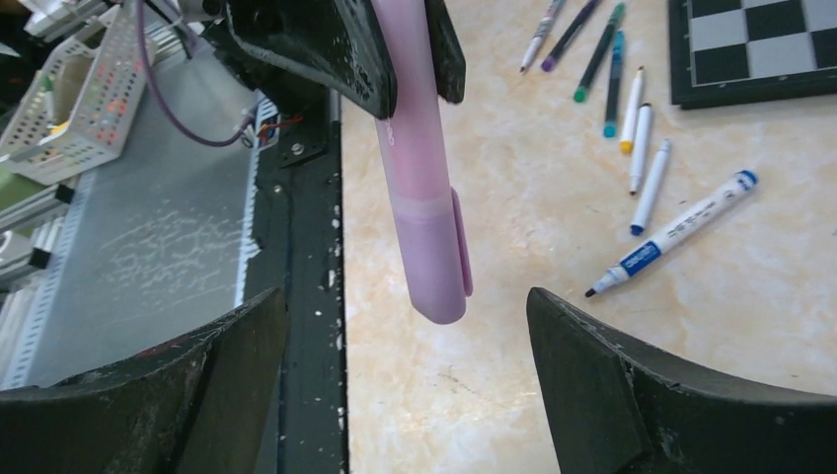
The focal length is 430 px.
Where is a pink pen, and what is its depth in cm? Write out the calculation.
Position in the image: (418, 168)
Edges: (384, 166), (445, 156)
Size in pixels = sqrt((445 - 384)^2 + (166 - 156)^2) = 62 px
True size ≈ 1.8 cm
Distance from the camera = focal length * true size / size in pixels = 430 * 1.8 / 62 = 12.5 cm
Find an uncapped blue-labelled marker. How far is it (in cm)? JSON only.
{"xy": [682, 232], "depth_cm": 29.2}
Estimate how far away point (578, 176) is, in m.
0.355
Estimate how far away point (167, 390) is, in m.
0.076
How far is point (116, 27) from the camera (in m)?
0.743
